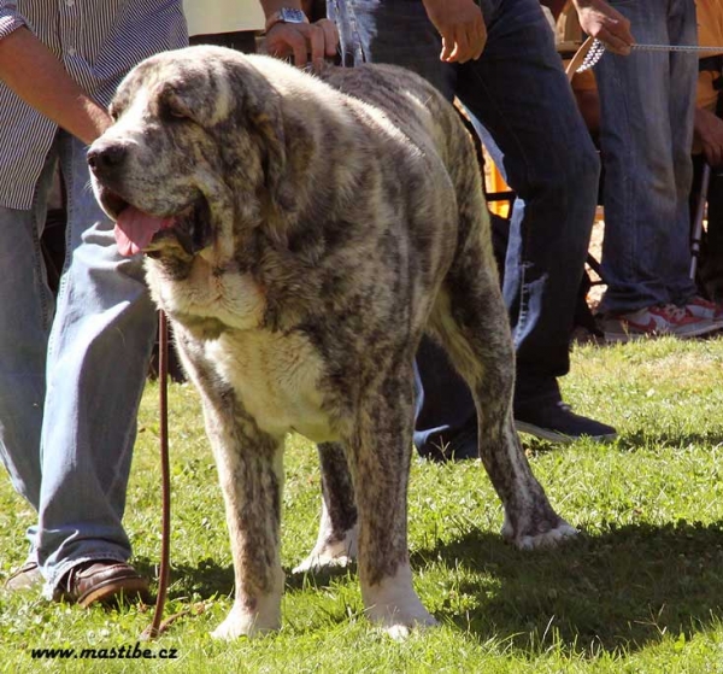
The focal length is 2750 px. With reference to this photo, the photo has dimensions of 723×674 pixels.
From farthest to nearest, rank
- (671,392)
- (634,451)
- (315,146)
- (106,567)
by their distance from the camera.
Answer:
(671,392), (634,451), (106,567), (315,146)

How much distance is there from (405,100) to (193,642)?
1978 mm

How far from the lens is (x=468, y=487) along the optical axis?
10.4 m

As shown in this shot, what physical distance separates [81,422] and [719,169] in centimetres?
1042

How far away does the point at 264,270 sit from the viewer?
22.9 feet

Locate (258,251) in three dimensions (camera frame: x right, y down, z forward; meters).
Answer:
(-0.26, -0.22, 6.98)

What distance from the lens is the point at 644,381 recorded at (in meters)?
14.3

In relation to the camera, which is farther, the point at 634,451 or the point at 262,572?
the point at 634,451

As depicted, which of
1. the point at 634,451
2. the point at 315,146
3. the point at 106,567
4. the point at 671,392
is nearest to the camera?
the point at 315,146

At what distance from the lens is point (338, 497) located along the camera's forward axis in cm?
921

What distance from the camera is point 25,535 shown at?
10.2 metres

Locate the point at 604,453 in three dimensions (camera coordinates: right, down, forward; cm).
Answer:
(96, 46, 1095)

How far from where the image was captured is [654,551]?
8492 millimetres

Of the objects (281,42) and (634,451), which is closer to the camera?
(281,42)

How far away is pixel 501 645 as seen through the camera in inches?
279

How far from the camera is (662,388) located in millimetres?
13906

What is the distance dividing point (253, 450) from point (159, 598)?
52cm

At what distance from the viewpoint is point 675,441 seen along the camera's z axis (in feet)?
37.3

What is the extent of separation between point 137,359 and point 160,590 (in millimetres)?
1358

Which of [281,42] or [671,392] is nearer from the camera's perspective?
[281,42]

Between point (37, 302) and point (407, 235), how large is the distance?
191 cm

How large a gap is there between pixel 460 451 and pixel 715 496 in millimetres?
2234

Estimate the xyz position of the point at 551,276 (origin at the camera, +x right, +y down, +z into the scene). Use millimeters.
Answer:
(795, -252, 11539)
